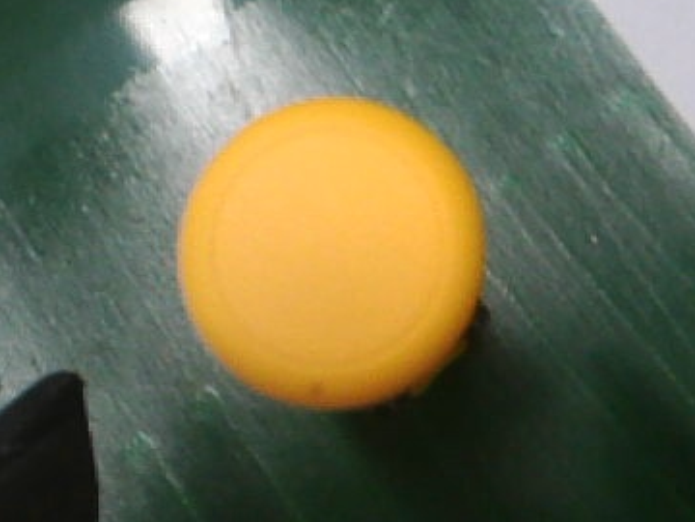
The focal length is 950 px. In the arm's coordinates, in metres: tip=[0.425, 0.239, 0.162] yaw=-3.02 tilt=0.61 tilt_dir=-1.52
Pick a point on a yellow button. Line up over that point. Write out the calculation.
Yellow button: pixel (331, 232)
Going straight down, the gripper lands at: (397, 430)
Gap right in the image ≈ -0.010 m
Gap up in the image ≈ 0.023 m
Image right, in the arm's axes = (cos(yaw), sin(yaw)) = (cos(-3.02), sin(-3.02)) = (-0.993, -0.121)
Image up, in the arm's axes = (-sin(yaw), cos(yaw)) = (0.121, -0.993)
Move = gap right × image right + gap up × image up = -0.010 × (-0.993, -0.121) + 0.023 × (0.121, -0.993) = (0.013, -0.022) m
Target = tip + move = (0.425, 0.239) + (0.013, -0.022) = (0.438, 0.217) m
Length of the move = √(0.013² + (-0.022)²) = 0.026 m
Lined up to begin with (within 0.02 m)? 0.026 ≥ 0.02, so no
